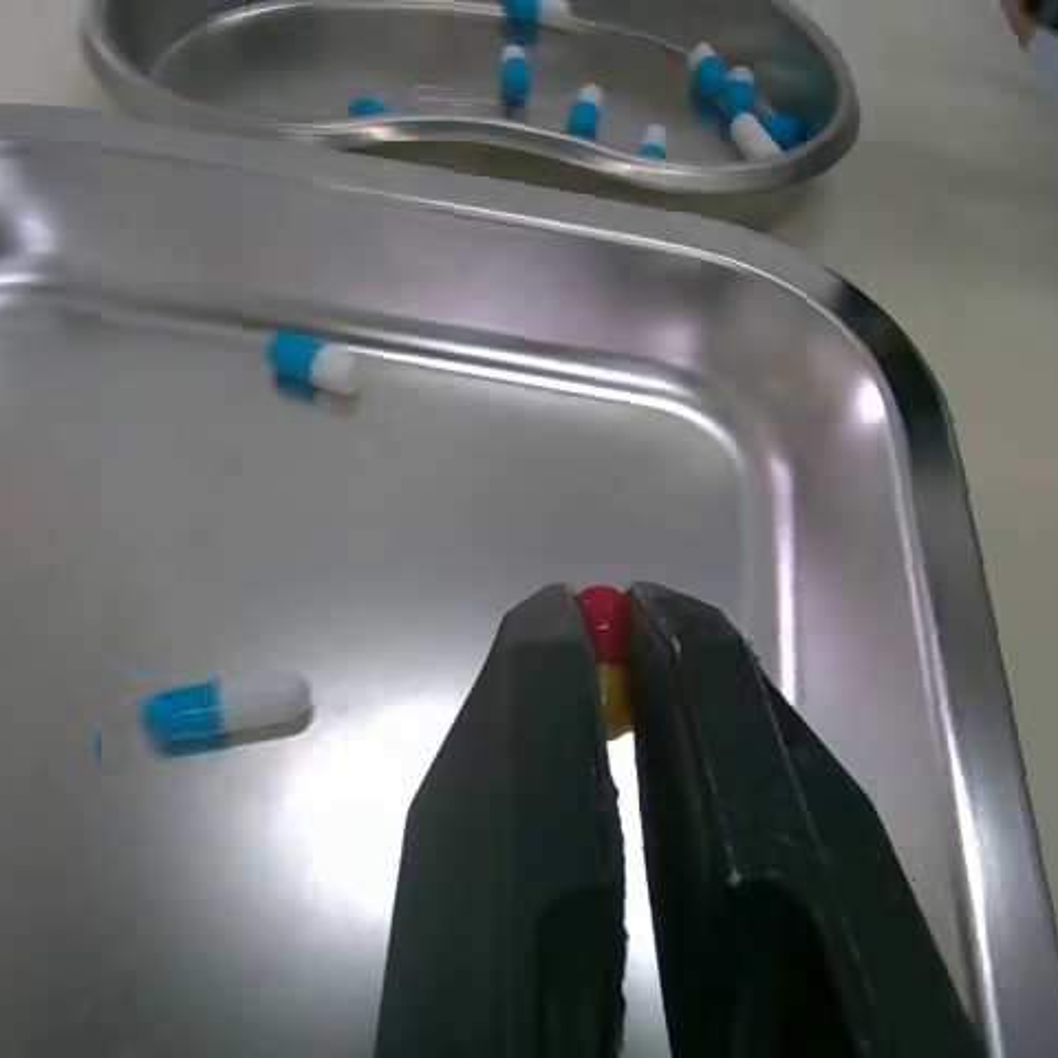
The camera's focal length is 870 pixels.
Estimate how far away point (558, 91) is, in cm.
24.1
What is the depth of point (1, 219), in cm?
17.1
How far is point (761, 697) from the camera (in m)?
0.074
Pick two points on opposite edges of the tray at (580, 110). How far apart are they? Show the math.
Physical span ~ 16.5 cm
Endpoints: (133, 110), (856, 110)
Span in the image = 856 - 133 = 723 px
